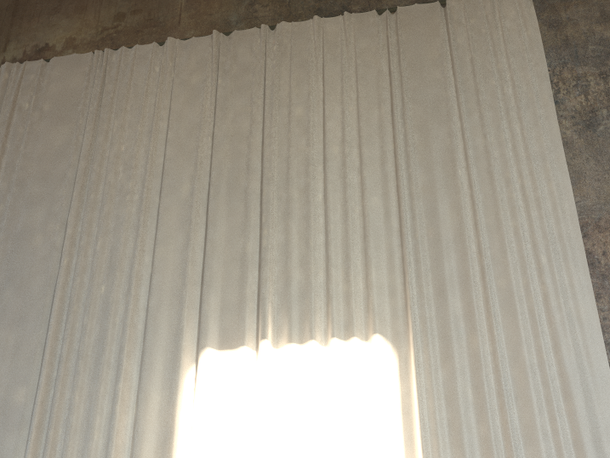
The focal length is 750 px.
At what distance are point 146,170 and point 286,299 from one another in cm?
234

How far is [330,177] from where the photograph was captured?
7741 millimetres

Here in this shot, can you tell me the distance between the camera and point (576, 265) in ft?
22.0

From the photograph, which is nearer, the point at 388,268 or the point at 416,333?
the point at 416,333

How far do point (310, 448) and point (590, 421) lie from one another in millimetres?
2302

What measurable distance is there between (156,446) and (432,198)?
3.51 metres

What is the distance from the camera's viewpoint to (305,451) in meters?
6.14

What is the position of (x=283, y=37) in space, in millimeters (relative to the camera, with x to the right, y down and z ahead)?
(-244, -2199, 9078)

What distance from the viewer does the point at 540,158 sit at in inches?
293

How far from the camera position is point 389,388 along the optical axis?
20.8 feet

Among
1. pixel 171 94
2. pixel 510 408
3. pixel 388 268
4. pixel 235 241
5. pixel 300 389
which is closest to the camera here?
pixel 510 408

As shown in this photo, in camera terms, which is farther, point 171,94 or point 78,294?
point 171,94

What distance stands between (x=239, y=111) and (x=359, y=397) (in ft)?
12.2

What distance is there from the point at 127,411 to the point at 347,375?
205 centimetres

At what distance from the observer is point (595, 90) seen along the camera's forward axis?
26.3 feet

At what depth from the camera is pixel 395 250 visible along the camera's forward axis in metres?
7.16

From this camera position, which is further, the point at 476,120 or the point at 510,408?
the point at 476,120

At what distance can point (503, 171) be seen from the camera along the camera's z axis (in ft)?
24.4

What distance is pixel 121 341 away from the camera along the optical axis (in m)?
7.11

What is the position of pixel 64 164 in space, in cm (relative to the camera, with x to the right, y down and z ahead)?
(-270, -70, 860)

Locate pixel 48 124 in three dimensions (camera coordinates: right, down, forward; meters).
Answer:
(-2.98, -1.19, 9.00)

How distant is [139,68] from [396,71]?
10.0ft

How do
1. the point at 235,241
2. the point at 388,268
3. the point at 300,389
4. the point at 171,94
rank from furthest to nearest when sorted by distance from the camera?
the point at 171,94
the point at 235,241
the point at 388,268
the point at 300,389
